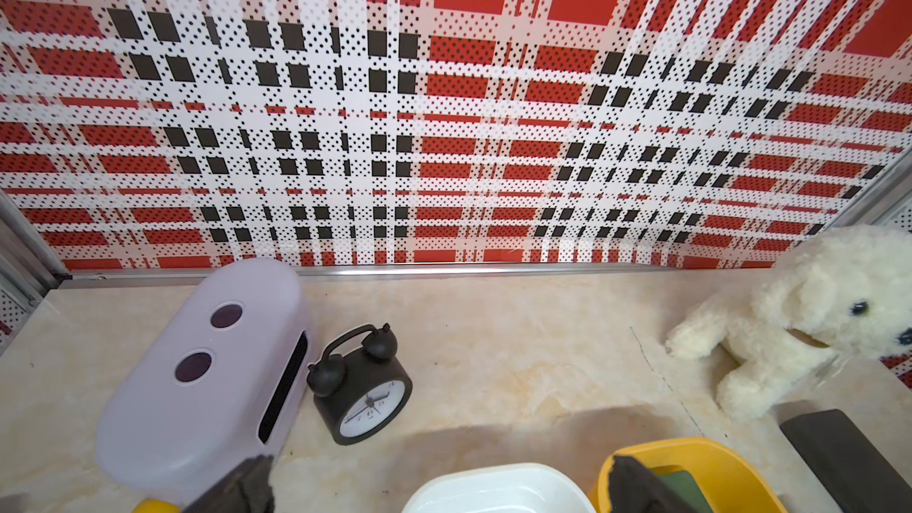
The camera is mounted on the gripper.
is the black alarm clock more right than the gripper fingers
No
Along the direction of approach, how far does the black alarm clock lie ahead of the tips, in mm?
174 mm
